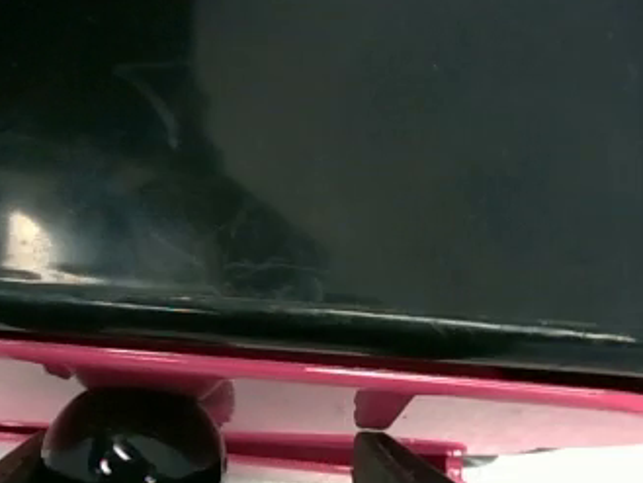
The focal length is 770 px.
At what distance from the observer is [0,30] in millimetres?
109

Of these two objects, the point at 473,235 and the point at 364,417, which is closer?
the point at 473,235

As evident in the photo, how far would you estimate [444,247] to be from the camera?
107 millimetres

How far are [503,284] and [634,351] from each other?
0.063ft

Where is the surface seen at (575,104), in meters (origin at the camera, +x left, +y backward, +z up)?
(-0.036, -0.118, 0.019)

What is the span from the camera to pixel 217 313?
98 mm

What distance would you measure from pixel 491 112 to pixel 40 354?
72 mm

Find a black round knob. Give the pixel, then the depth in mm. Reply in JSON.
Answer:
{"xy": [133, 474], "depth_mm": 113}

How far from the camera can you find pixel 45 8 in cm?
11.1

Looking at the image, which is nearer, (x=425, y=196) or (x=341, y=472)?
(x=425, y=196)

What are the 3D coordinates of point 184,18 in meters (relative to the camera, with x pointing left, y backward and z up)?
(0.020, -0.113, 0.032)

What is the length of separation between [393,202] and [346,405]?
1.45 inches

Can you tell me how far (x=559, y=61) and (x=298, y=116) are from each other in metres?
0.04

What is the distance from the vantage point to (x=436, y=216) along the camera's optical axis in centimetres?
10.9

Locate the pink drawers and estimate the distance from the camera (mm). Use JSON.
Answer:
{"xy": [167, 380], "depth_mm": 112}

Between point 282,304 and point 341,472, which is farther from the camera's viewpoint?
point 341,472

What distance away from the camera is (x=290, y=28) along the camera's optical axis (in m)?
0.12

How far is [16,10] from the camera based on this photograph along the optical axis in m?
0.11

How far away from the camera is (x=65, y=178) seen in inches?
4.04
